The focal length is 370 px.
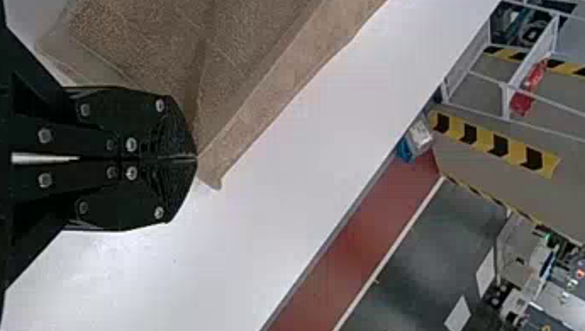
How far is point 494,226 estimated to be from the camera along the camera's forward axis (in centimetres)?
519.4

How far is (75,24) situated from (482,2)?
571 millimetres

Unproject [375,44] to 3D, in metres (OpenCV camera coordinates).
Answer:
(0.100, -0.145, 0.431)

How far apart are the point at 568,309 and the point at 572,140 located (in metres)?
9.186

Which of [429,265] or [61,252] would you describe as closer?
[61,252]

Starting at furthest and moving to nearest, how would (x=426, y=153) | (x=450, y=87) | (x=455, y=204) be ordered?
(x=455, y=204)
(x=426, y=153)
(x=450, y=87)

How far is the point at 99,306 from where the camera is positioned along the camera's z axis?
0.338 metres

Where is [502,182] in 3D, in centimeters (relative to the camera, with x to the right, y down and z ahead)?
(138.6, 11.1, 232.4)

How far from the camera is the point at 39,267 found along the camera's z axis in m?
0.290

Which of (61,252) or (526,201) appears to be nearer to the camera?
(61,252)

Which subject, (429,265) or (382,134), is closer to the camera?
(382,134)

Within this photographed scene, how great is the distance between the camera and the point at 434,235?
11.655ft

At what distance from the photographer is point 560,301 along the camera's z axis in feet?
28.160

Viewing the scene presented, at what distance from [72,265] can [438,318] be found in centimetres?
568.0

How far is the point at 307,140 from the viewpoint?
1.390ft

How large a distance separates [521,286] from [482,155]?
6.424 meters

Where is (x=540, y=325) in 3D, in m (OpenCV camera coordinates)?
(6.060, 3.905, 8.608)

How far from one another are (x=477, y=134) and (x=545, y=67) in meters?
0.509

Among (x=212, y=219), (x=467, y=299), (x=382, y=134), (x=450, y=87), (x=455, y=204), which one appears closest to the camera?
(x=212, y=219)

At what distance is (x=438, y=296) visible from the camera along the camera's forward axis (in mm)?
4622

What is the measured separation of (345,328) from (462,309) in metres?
4.032

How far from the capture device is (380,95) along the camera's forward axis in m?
0.481

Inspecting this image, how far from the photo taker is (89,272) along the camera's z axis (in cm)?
31.7
